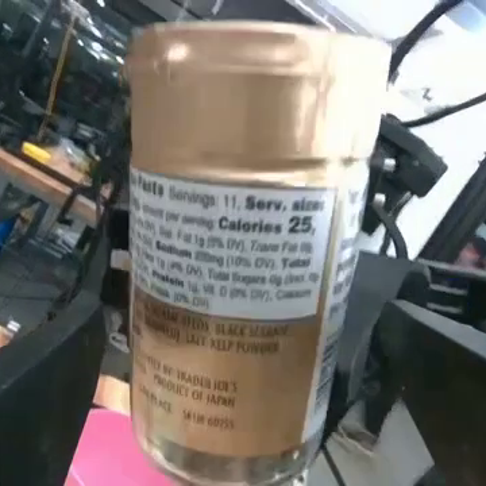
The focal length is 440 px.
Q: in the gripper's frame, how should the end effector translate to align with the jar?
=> 0.5 centimetres to the left and 2.6 centimetres up to line up with the jar.
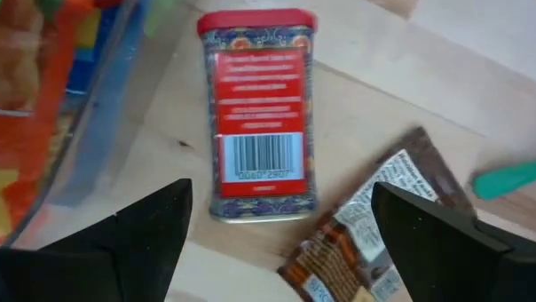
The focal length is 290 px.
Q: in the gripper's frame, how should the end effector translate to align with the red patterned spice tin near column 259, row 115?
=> 1.0 centimetres to the left and 2.7 centimetres up to line up with the red patterned spice tin.
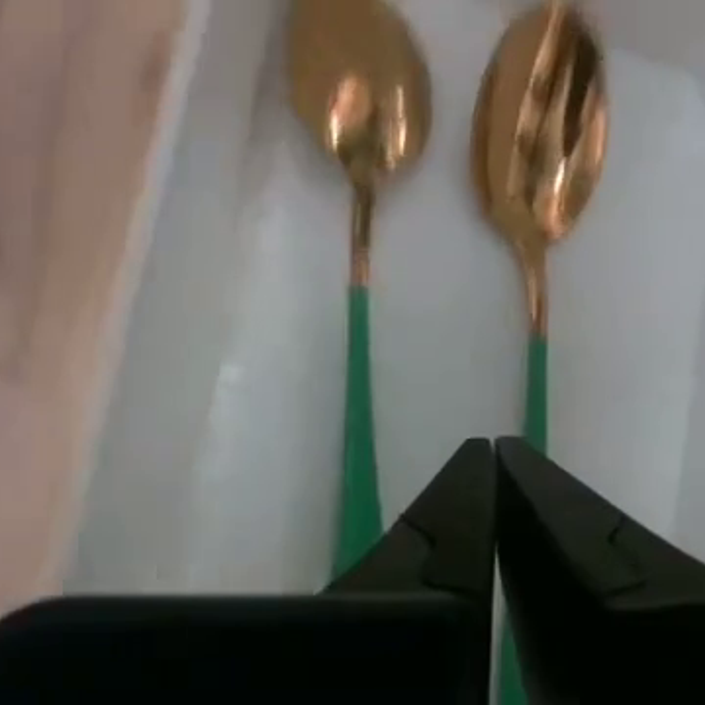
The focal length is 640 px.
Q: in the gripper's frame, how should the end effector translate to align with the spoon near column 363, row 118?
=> 2.8 centimetres to the left and 5.7 centimetres up to line up with the spoon near column 363, row 118.
